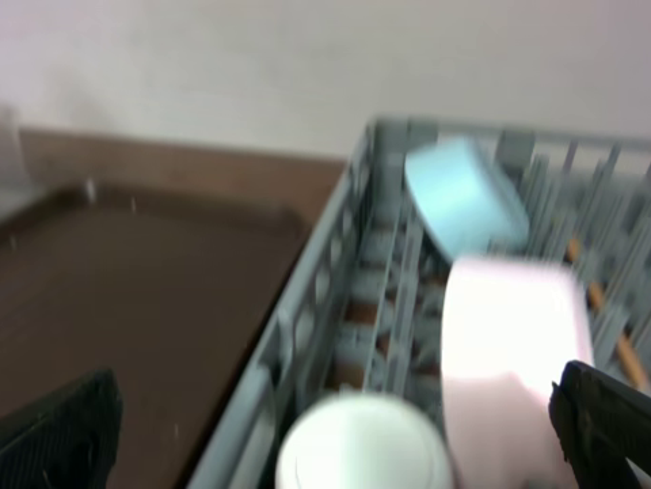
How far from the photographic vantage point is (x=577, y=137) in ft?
1.393

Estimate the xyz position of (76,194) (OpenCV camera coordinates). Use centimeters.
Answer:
(-28.3, -5.6, 50.1)

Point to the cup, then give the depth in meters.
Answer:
(361, 442), 0.148 meters

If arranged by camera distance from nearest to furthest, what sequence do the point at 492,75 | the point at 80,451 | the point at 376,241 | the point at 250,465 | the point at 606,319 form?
the point at 80,451 < the point at 250,465 < the point at 606,319 < the point at 376,241 < the point at 492,75

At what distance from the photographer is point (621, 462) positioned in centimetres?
7.9

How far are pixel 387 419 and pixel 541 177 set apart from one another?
0.378m

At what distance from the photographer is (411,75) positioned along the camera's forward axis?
1.754 ft

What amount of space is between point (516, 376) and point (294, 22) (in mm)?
503

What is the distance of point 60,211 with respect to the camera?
0.479 metres

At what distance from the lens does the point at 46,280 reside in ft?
1.247

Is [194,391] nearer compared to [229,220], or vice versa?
[194,391]

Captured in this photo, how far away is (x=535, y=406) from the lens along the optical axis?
0.506ft

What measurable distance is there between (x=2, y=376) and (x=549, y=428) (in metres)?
0.328

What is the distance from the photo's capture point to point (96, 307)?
0.353 meters

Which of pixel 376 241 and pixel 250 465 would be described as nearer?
pixel 250 465

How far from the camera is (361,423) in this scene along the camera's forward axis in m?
0.154

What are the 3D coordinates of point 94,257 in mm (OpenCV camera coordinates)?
(-216, 12, 411)

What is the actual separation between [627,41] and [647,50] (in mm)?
25
